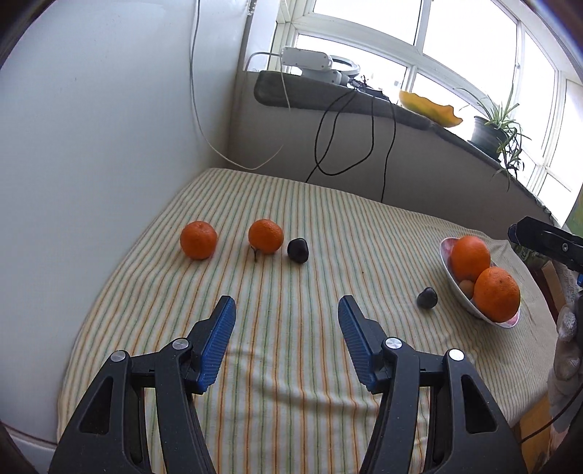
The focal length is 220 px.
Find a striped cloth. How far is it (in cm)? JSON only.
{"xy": [292, 383], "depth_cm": 13.5}
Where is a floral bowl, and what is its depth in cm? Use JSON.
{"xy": [446, 249], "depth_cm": 27.0}
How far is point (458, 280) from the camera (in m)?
0.241
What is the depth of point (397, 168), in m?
0.482
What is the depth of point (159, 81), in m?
0.164
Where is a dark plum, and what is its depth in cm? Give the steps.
Location: (298, 249)
Edges: (298, 238), (298, 263)
Size in the image = 263 - 238 = 25 px
Physical size ≈ 2.6 cm
Depth = focal length × physical size / size in the image = 220 × 2.6 / 25 = 22.9 cm
